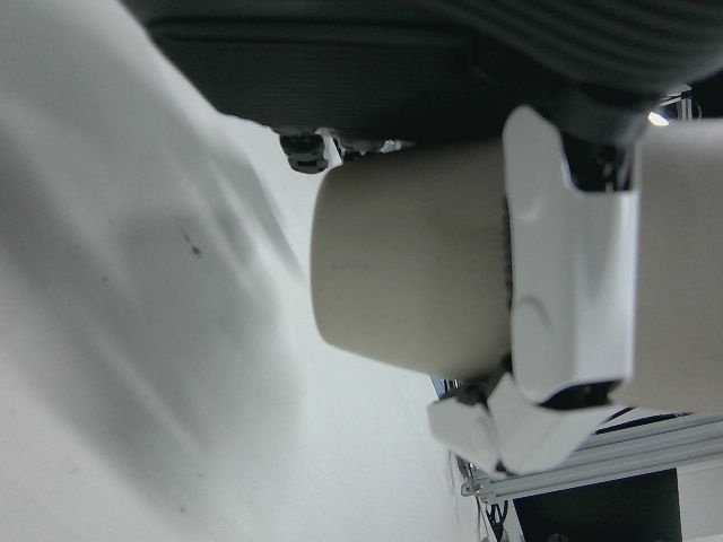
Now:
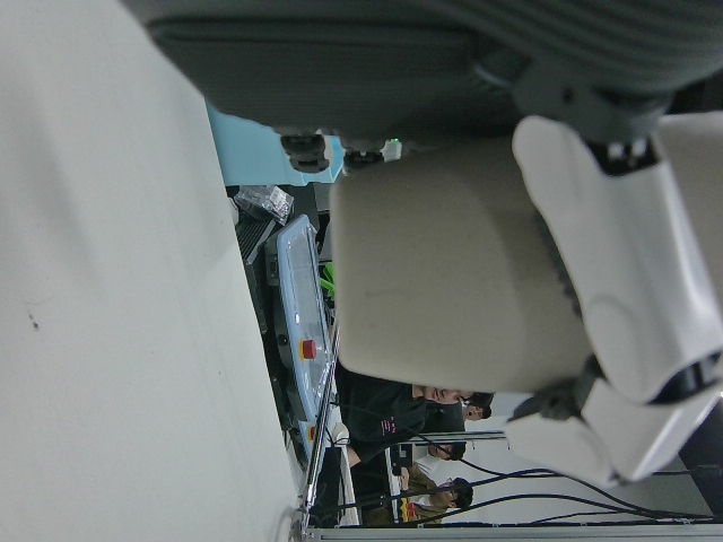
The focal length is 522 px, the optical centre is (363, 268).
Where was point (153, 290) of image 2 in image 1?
[289, 205]
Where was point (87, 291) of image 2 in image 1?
[232, 204]
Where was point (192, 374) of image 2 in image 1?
hidden
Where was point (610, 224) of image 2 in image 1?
moved
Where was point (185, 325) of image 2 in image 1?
hidden
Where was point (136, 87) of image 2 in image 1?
out of view
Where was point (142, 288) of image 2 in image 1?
[280, 202]
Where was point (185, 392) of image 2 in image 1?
hidden
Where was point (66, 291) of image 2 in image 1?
[211, 204]
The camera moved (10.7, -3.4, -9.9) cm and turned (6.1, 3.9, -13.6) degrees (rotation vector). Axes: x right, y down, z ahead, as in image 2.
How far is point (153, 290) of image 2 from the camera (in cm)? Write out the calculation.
Same point in image 1: (289, 205)
Lens distortion: small
With the camera's turn undone = (289, 205) rotated by (-6.1, -3.9, 13.6) degrees = (264, 240)
Disparity in x = 264 - 153 = 111 px
Pixels from centre = 264 - 363 = -99 px
Depth = (focal length * move right - pixels from centre * move ahead) / disparity = (522 * 10.7 - (-99) * (-9.9)) / 111 = (5585.4 - 980.1) / 111 = 4605.3 / 111 = 41.5 cm
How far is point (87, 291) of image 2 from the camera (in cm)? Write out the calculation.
Same point in image 1: (232, 204)
Lens distortion: small
With the camera's turn undone = (232, 204) rotated by (-6.1, -3.9, 13.6) degrees = (208, 225)
Disparity in x = 208 - 87 = 121 px
Pixels from centre = 208 - 363 = -155 px
Depth = (focal length * move right - pixels from centre * move ahead) / disparity = (522 * 10.7 - (-155) * (-9.9)) / 121 = (5585.4 - 1534.5) / 121 = 4050.9 / 121 = 33.5 cm
